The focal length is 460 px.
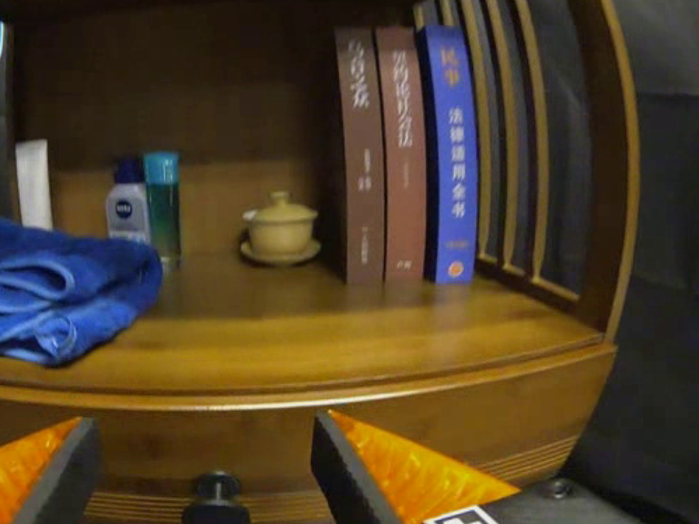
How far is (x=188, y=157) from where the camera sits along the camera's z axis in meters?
0.52

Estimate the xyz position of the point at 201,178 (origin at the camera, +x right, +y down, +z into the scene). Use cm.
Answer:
(-17.7, -11.6, 52.5)

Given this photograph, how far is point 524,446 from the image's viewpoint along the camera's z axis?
0.938ft

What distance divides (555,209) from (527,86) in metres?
0.60

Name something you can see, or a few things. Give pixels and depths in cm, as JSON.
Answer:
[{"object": "white tube", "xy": [34, 184], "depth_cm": 41.8}, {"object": "wooden cabinet", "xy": [559, 131], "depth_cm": 84.2}, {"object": "lidded teacup", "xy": [278, 229], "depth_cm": 46.1}, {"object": "folded blue towel", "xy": [27, 285], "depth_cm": 24.7}]

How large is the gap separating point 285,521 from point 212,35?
57.9 cm

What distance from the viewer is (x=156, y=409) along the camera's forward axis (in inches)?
8.36

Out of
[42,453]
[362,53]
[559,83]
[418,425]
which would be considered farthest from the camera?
[559,83]

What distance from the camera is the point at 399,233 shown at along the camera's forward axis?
1.399 ft

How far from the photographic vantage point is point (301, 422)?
23.5 cm

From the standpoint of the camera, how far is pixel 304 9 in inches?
19.82

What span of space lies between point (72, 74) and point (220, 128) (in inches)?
8.42

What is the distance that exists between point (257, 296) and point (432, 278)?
165 millimetres

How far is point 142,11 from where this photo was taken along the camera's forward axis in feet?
1.49

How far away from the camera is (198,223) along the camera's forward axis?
537 mm

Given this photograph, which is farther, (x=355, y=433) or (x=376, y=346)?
(x=376, y=346)

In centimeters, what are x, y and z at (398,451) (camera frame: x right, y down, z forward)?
(1.8, 6.3, 12.4)

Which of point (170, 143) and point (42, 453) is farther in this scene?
point (170, 143)
